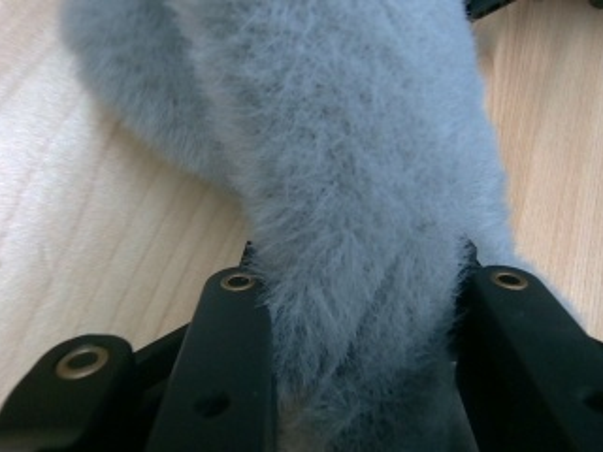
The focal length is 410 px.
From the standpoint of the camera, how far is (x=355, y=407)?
0.242 ft

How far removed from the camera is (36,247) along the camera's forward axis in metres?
0.110

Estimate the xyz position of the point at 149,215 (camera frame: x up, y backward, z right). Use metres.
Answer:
(0.003, -0.121, -0.044)

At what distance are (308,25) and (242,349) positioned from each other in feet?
0.186

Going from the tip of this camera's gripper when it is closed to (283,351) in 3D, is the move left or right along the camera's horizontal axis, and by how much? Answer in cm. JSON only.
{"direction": "left", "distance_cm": 1.9}

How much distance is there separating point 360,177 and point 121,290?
0.076m

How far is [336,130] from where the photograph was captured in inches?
2.94

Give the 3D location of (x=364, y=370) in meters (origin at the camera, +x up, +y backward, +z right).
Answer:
(-0.026, -0.074, 0.012)

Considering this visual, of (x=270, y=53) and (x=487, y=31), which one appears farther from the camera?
(x=487, y=31)

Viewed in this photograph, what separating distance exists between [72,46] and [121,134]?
2.6cm

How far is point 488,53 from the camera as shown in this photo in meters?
0.188

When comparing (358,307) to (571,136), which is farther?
(571,136)

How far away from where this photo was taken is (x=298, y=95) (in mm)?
74

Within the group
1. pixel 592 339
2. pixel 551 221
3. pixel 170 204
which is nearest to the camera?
pixel 592 339

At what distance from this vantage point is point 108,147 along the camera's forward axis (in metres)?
0.122

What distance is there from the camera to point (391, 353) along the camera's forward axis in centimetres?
7.4

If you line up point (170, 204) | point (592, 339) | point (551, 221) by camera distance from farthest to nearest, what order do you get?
point (551, 221) > point (170, 204) > point (592, 339)

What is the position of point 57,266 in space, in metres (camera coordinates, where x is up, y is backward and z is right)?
(-0.011, -0.111, -0.064)

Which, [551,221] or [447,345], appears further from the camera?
[551,221]

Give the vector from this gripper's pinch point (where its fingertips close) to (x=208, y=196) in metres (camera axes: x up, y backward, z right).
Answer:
(0.011, -0.013, -0.043)

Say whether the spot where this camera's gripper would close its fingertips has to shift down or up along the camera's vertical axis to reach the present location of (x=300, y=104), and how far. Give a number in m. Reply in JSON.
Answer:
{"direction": "up", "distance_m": 0.024}

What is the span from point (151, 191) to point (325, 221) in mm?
69

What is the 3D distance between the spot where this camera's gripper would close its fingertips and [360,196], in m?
0.037

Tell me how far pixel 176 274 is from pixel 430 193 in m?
0.076

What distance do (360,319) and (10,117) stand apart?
0.363 ft

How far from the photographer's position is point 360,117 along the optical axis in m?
0.075

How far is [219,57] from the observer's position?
7.5 cm
